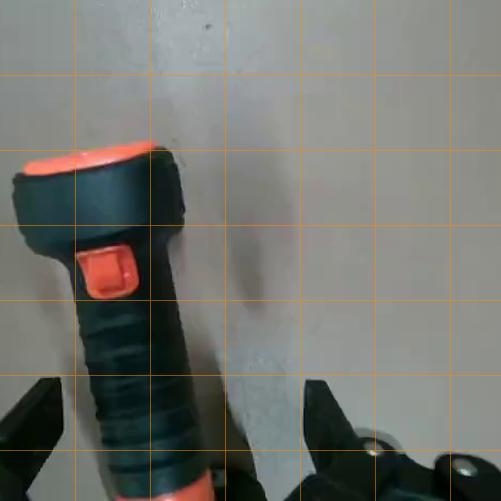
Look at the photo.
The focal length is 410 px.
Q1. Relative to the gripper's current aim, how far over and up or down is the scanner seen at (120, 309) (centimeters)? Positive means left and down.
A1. +1.6, -3.9

